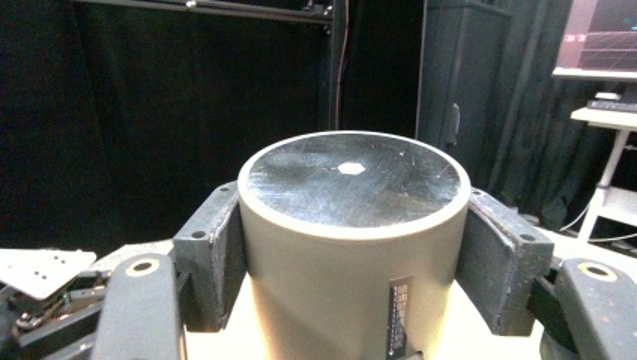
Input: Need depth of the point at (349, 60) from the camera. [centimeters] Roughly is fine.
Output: About 154 cm from the camera.
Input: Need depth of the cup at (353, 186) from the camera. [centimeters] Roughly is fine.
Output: About 8 cm from the camera.
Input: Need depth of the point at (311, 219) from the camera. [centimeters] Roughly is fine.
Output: About 7 cm from the camera.
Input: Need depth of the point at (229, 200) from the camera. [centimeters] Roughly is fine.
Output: About 9 cm from the camera.
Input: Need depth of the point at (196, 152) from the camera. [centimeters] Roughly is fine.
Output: About 133 cm from the camera.
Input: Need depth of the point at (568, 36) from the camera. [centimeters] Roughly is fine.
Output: About 142 cm from the camera.
